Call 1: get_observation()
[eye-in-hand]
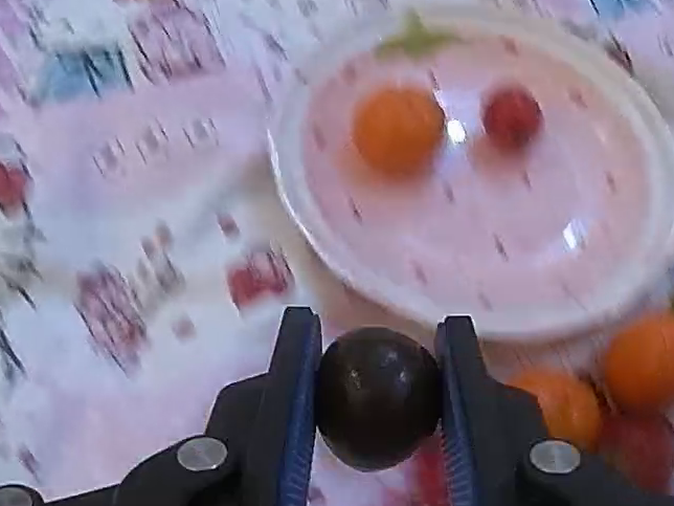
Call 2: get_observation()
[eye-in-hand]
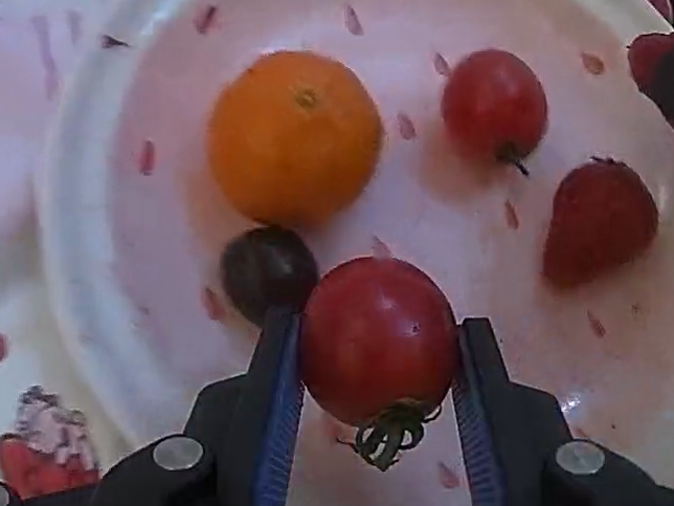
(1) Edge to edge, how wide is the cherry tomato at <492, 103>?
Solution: 1.2 in
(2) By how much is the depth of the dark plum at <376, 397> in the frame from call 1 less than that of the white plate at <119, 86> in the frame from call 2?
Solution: 2.0 in
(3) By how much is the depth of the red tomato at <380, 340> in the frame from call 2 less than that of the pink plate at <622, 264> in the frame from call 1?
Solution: 6.5 in
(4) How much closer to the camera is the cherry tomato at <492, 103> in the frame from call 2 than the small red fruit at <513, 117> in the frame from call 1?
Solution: 5.4 in
